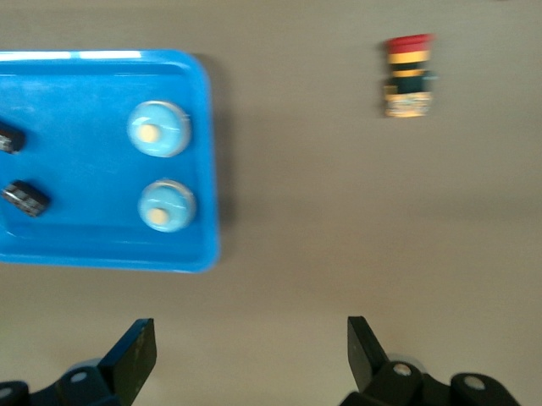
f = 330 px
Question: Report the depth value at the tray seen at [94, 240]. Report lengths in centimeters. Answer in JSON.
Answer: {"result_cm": 44.9}

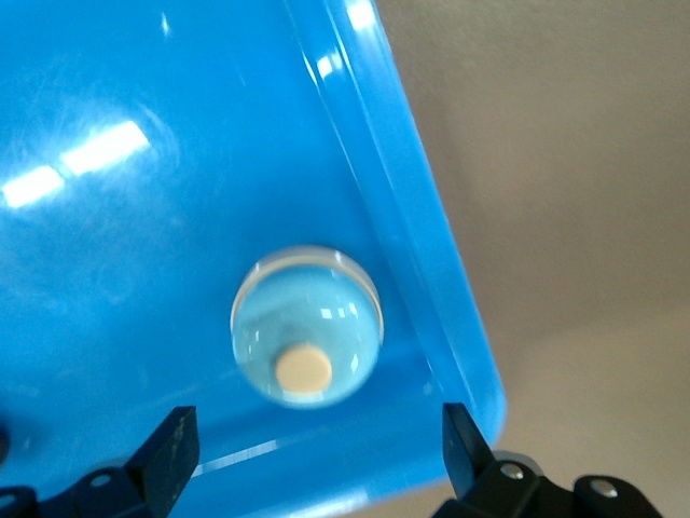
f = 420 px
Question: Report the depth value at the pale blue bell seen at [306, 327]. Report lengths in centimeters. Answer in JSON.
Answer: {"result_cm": 14.7}

